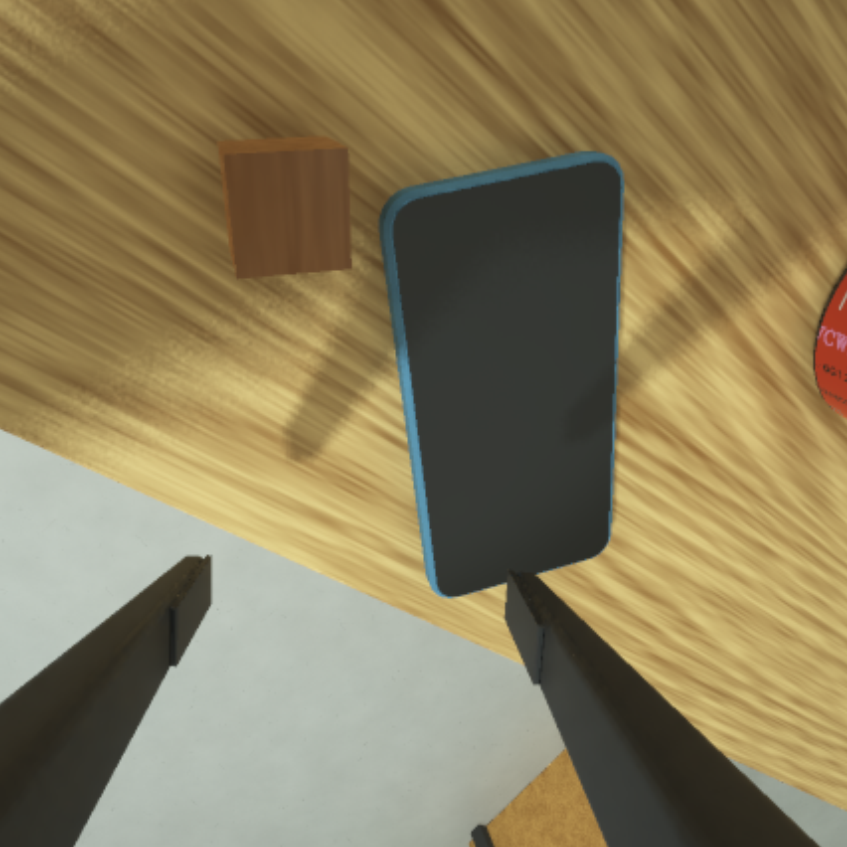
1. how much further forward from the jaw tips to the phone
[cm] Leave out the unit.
4.2
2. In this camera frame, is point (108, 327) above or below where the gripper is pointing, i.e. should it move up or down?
up
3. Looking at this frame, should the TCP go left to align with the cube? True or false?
true
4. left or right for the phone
right
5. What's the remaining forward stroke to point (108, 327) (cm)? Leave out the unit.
1.8
